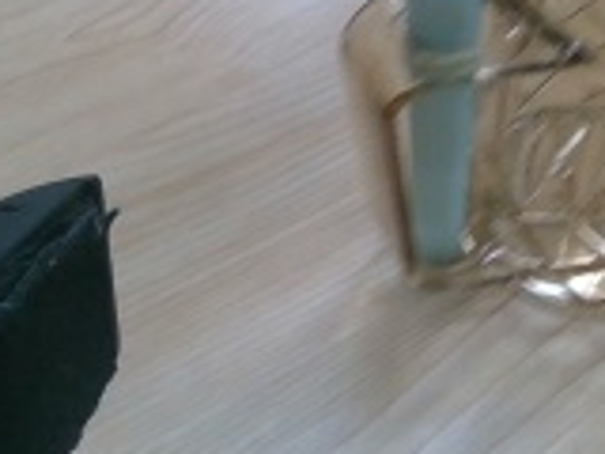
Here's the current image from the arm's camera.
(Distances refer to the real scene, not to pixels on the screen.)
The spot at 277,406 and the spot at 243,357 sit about 1.5 centimeters from each other.
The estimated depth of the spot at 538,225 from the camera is 18.0 centimeters.
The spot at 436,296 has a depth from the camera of 20.4 centimeters.
